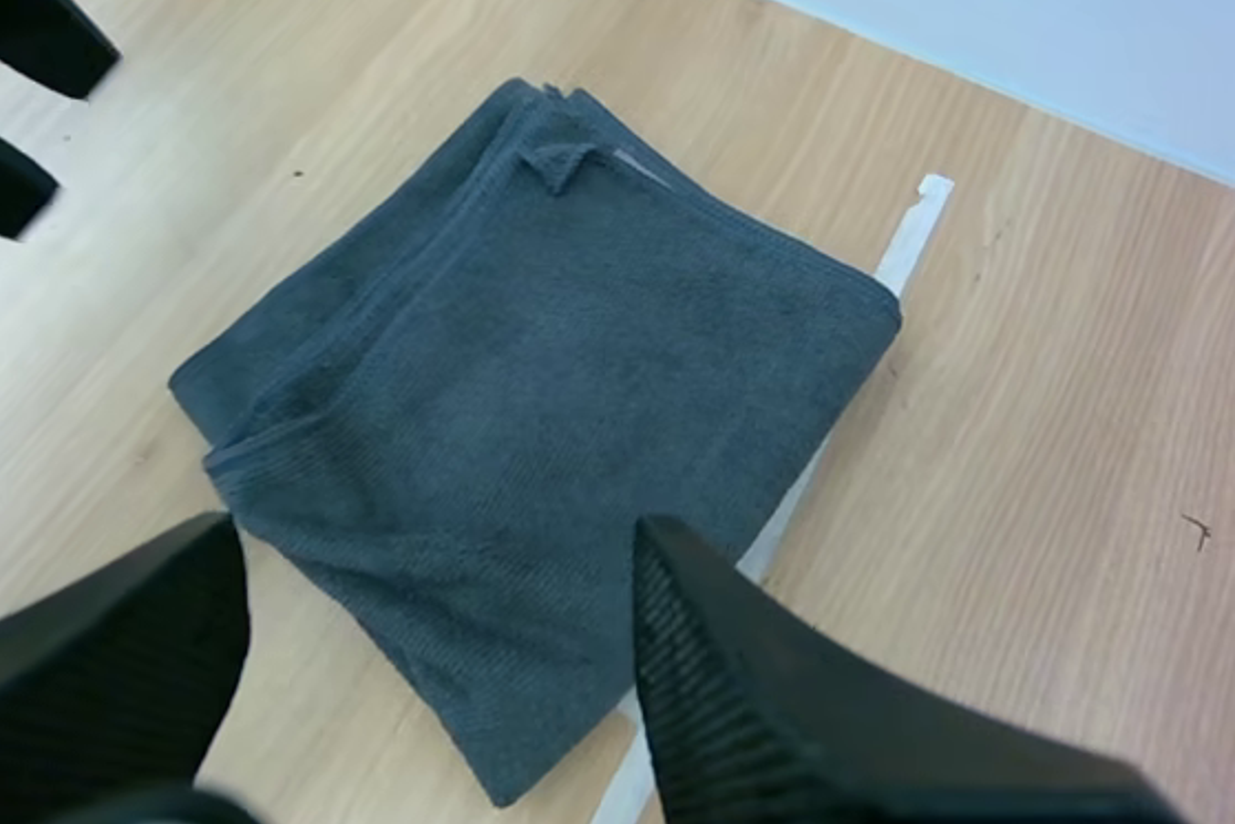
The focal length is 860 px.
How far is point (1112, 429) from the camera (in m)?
0.310
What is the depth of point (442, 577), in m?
0.269
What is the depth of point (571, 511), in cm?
28.4
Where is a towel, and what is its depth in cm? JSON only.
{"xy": [533, 376], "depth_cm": 31.2}
